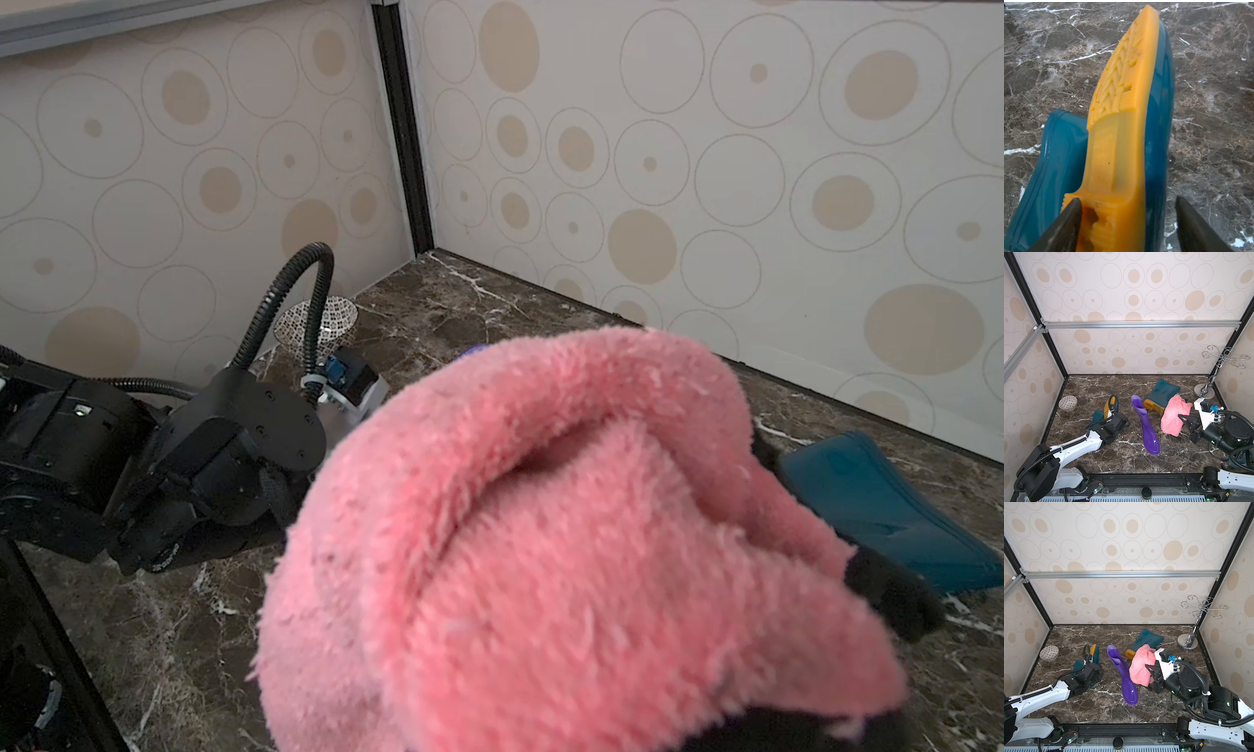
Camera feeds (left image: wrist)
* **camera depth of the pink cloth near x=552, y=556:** 6.3 cm
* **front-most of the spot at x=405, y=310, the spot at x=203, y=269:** the spot at x=203, y=269
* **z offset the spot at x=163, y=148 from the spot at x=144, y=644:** 16.1 cm
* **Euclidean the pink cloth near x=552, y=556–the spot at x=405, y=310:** 84.0 cm
